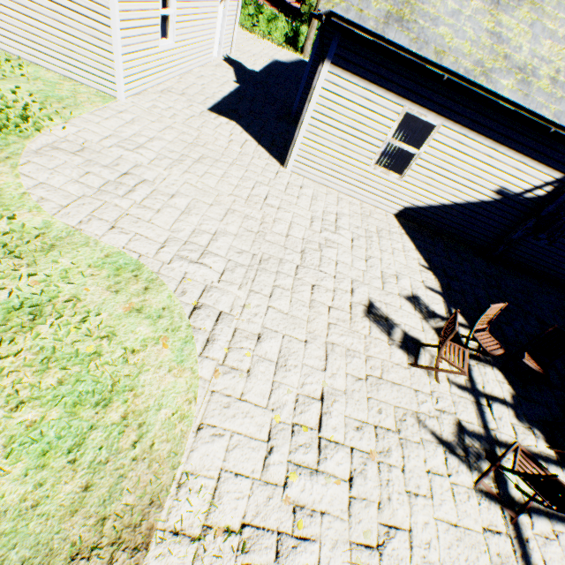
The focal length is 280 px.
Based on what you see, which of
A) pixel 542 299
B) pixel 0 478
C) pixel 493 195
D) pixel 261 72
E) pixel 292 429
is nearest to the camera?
pixel 0 478

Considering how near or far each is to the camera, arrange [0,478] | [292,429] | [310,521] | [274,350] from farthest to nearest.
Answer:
[274,350] → [292,429] → [310,521] → [0,478]

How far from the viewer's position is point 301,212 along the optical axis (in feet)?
23.1

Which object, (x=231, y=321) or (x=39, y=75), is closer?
(x=231, y=321)

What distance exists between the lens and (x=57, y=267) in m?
4.02

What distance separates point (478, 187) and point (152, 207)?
8.19 meters

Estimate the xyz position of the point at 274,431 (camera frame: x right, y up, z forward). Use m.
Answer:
(-0.11, -1.87, 3.56)

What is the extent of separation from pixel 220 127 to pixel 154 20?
10.1ft

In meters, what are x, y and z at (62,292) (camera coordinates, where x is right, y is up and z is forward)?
(-2.97, -0.14, 3.81)

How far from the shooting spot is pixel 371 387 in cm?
443

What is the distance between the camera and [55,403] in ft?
9.93

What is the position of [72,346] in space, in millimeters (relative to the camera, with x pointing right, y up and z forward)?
(-2547, -777, 3432)

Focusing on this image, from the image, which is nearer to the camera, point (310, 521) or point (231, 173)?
point (310, 521)

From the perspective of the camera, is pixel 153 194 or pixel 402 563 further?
pixel 153 194

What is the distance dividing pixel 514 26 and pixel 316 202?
556 cm

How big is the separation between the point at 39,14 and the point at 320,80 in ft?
22.4

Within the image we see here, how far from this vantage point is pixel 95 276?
412 cm

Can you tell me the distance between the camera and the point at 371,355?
4.84 m

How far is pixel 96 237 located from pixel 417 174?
7671 millimetres

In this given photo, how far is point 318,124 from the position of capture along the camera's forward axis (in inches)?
286

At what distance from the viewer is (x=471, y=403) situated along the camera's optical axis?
4.88 m

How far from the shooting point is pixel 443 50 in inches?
231

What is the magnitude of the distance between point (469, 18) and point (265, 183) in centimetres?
552
